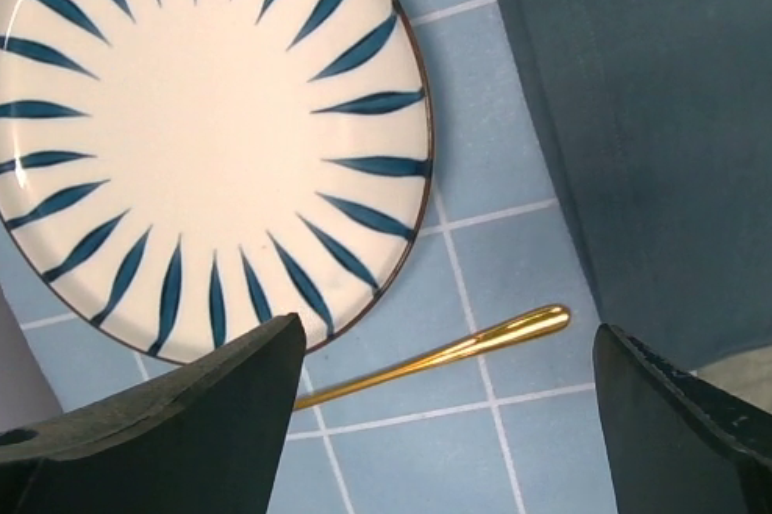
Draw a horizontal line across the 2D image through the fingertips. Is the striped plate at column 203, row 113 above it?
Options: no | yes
yes
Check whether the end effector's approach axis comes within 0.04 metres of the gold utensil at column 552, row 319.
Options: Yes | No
No
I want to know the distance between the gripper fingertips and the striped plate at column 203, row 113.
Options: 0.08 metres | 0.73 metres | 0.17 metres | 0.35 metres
0.17 metres
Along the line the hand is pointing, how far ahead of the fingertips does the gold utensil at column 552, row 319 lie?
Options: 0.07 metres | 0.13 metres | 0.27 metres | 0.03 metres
0.07 metres
